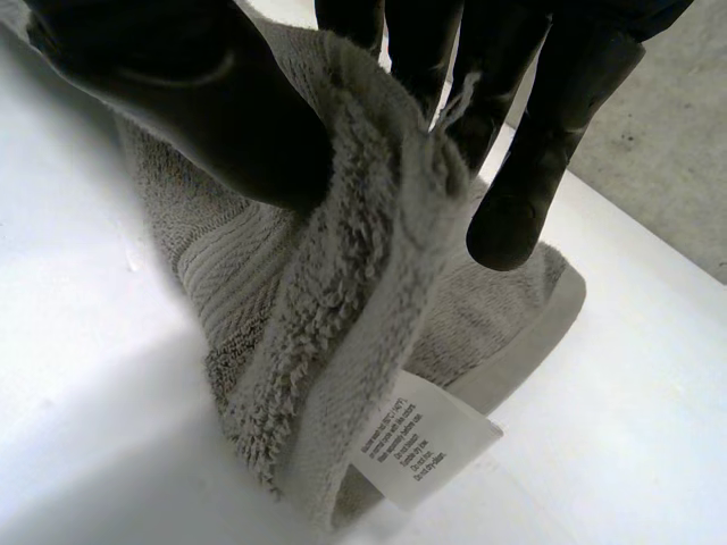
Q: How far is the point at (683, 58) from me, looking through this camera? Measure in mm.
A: 534
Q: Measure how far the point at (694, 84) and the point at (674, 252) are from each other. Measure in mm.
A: 204
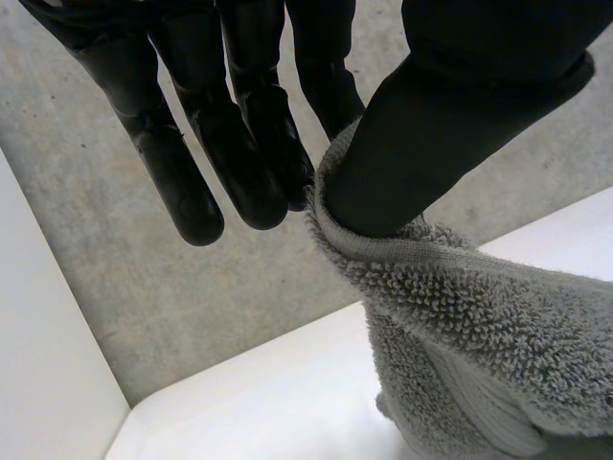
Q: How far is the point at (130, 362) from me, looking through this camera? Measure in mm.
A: 705
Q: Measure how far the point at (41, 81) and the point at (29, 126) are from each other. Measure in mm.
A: 80
